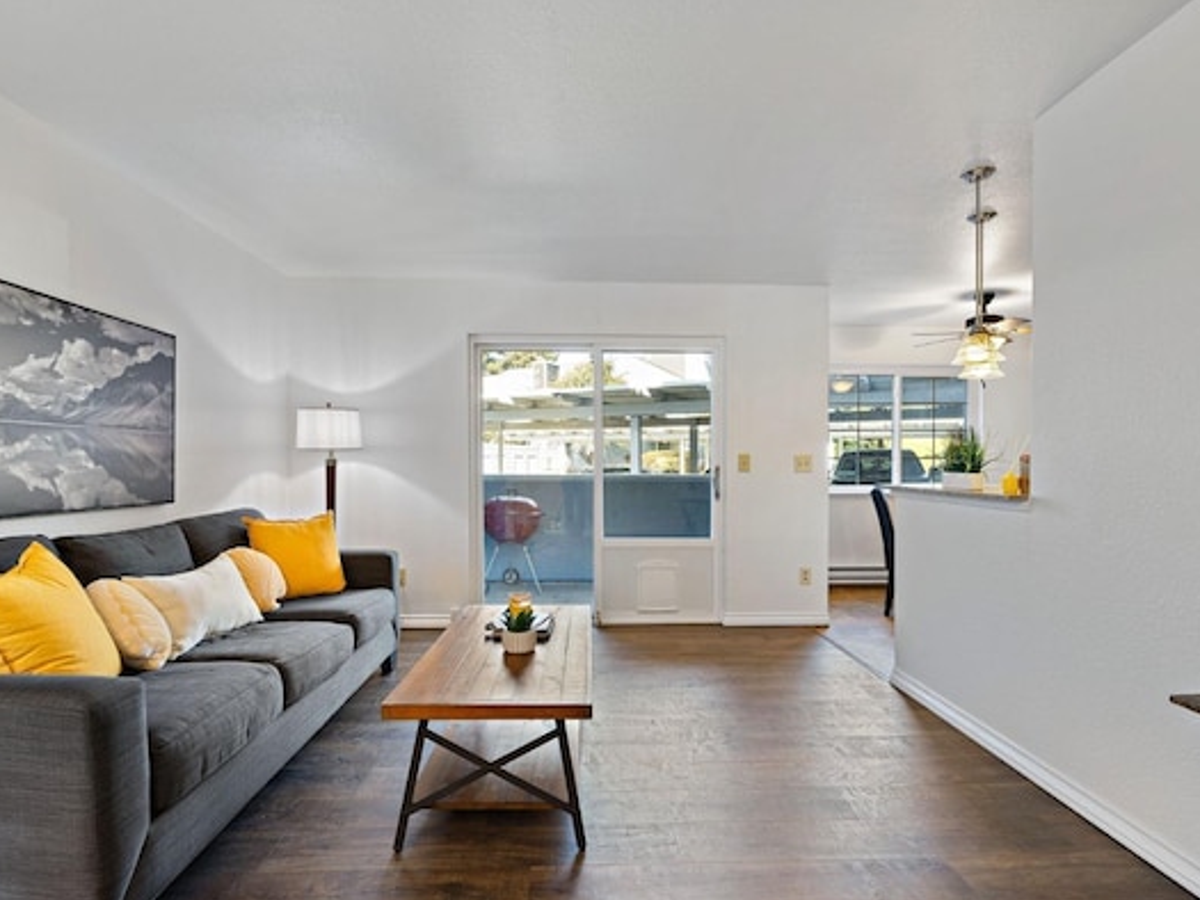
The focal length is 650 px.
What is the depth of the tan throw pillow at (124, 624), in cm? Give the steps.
Opposite edges: (111, 579), (159, 669)
True size ≈ 33.4 cm
Size in the image = √((159 - 111)² + (669 - 579)²) = 102 px
Depth = focal length · true size / size in the image = 650 · 33.4 / 102 = 212.8 cm
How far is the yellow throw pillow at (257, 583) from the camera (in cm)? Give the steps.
Opposite edges: (235, 547), (275, 610)
True size ≈ 34.4 cm
Size in the image = √((275 - 235)² + (610 - 547)²) = 75 px
Depth = focal length · true size / size in the image = 650 · 34.4 / 75 = 298.1 cm
